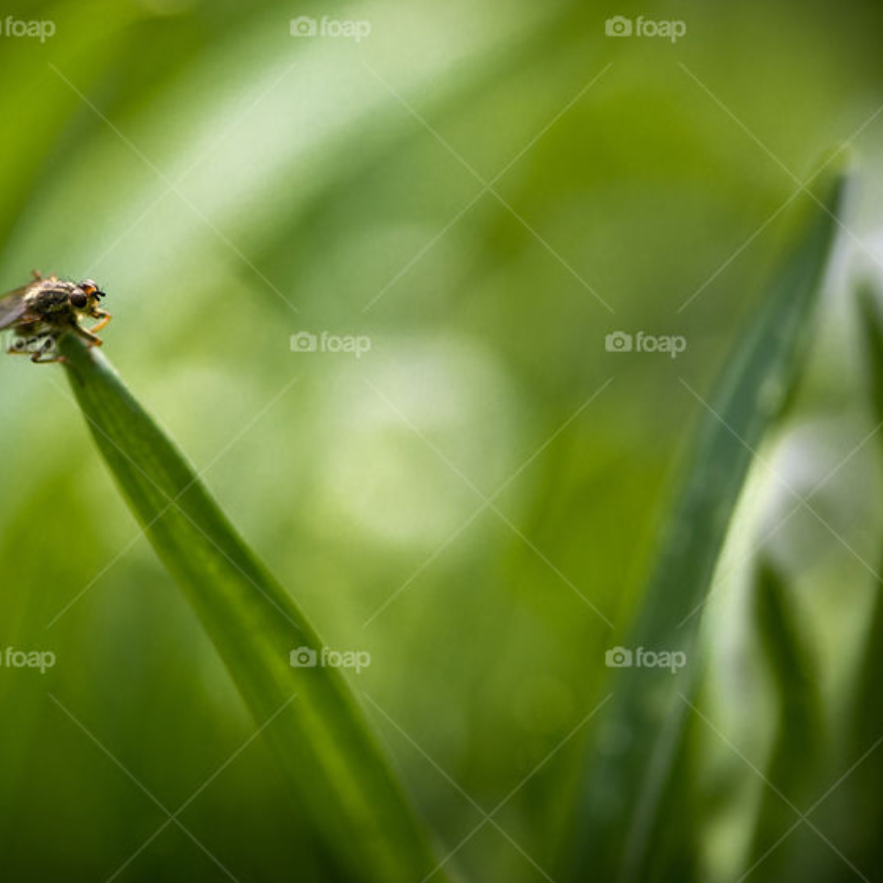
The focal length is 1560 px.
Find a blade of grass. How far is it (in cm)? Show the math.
Pixel: (694, 560)
Edges: (587, 875), (827, 169)
Size in the image = √((827 - 587)² + (875 - 169)²) = 746 px
Physical size ≈ 4.3 cm
Depth = focal length · physical size / size in the image = 1560 · 4.3 / 746 = 9.0 cm
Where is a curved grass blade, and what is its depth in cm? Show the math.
Pixel: (792, 726)
Edges: (770, 562), (786, 877)
Size in the image = √((786 - 770)² + (877 - 562)²) = 315 px
Physical size ≈ 2.0 cm
Depth = focal length · physical size / size in the image = 1560 · 2.0 / 315 = 9.9 cm
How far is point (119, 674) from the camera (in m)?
0.112
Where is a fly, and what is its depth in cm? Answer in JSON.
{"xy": [43, 316], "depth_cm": 9.7}
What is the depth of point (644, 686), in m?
0.090
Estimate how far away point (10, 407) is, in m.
0.119
